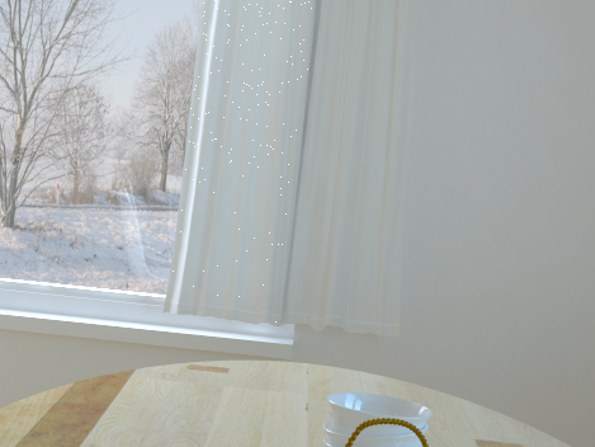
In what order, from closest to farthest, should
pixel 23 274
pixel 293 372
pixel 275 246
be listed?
1. pixel 293 372
2. pixel 275 246
3. pixel 23 274

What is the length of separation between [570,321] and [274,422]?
78.9 inches

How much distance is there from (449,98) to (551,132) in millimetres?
363

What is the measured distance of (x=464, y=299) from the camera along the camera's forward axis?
3887 mm

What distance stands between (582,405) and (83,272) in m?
1.77

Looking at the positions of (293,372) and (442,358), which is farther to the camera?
(442,358)

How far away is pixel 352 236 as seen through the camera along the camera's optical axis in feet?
12.4

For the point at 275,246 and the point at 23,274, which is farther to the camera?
the point at 23,274

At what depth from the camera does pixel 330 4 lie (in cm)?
373

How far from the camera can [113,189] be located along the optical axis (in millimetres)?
3966

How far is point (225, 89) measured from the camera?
3.80 metres

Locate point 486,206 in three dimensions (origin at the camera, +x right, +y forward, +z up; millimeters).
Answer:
(643, 3858, 61)

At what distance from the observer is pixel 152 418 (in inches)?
81.4

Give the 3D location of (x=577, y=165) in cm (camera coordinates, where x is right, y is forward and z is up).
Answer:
(95, 384, 20)

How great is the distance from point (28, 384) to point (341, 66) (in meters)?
1.52

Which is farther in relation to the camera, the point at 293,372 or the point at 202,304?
the point at 202,304

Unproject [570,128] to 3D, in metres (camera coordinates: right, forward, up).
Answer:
(0.93, 3.83, 0.32)

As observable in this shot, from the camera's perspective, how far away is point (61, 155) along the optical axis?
13.0 ft

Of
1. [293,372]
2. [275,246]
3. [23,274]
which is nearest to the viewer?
[293,372]

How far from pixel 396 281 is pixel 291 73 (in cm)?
78

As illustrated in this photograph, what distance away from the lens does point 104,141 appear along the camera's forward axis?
3.95 meters

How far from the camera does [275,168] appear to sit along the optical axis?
147 inches

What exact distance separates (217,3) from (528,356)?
1589mm
